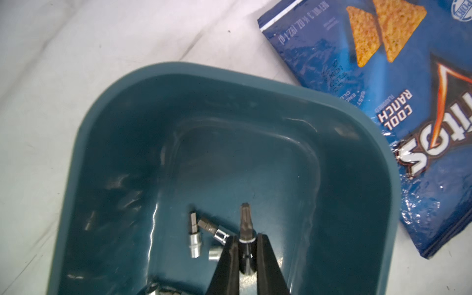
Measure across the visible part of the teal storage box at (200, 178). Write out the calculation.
True size ~ 16.1 cm
Edge pixels: (67, 178), (399, 178)
Size in the image = 399 - 67 = 332 px
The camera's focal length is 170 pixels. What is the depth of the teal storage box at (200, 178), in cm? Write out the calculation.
Distance from the camera = focal length * true size / size in the image = 170 * 16.1 / 332 = 8.2 cm
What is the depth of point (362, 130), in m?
0.085
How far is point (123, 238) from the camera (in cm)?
12.0
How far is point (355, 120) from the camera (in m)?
0.083
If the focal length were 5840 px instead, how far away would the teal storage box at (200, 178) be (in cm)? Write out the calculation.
Distance from the camera = focal length * true size / size in the image = 5840 * 16.1 / 332 = 283.2 cm
